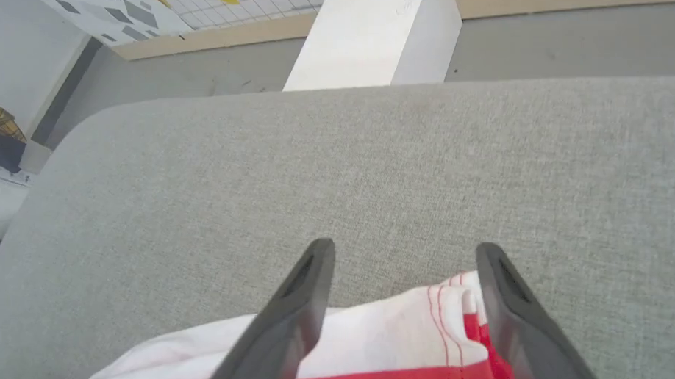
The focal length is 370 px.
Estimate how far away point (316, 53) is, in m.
0.636
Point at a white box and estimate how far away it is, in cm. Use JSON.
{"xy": [380, 42], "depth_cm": 56.9}
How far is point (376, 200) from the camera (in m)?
0.197
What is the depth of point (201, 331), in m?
0.192
